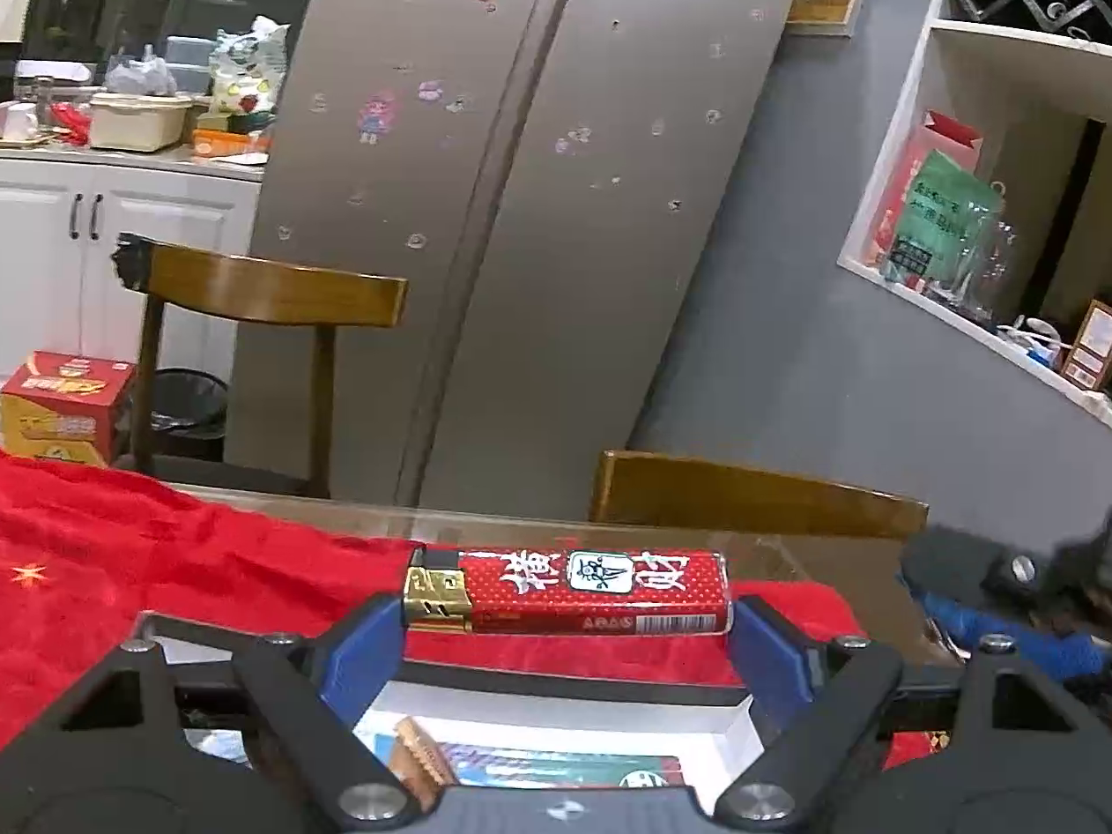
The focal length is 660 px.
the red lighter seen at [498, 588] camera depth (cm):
14.0
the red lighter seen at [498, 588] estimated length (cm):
7.1
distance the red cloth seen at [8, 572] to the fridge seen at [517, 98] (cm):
115.3
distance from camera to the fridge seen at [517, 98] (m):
1.124
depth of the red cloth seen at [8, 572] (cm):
26.8
